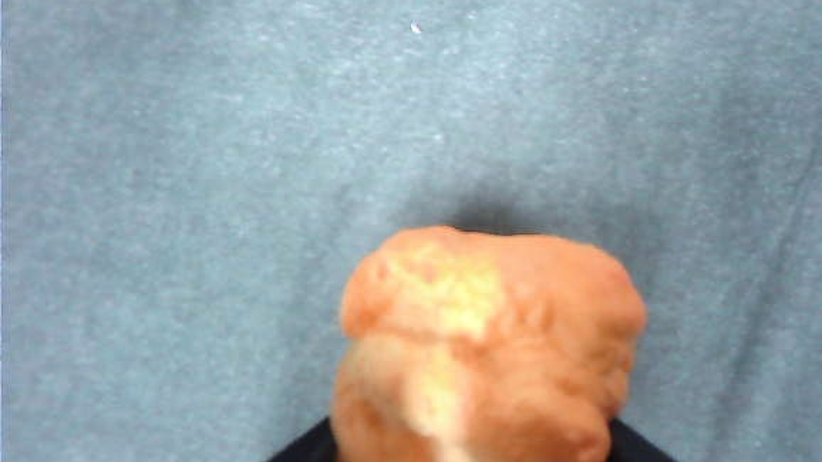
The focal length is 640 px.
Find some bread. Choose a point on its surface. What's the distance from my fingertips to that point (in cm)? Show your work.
Where the fingertips would meet: at (471, 433), depth ~ 12.3 cm
Bread: at (484, 368), depth ~ 9.7 cm
Forward = object depth - fingertip depth = 9.7 - 12.3 = -2.6 cm
Right of the fingertips ~ 0.2 cm
Down from the fingertips ~ -1.6 cm
Straight-line distance = sqrt(forward**2 + right**2 + down**2) = sqrt((-2.6)**2 + 0.2**2 + (-1.6)**2) = 3.1 cm
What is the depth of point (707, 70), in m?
0.15
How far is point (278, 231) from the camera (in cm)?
15.1
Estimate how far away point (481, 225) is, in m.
0.15
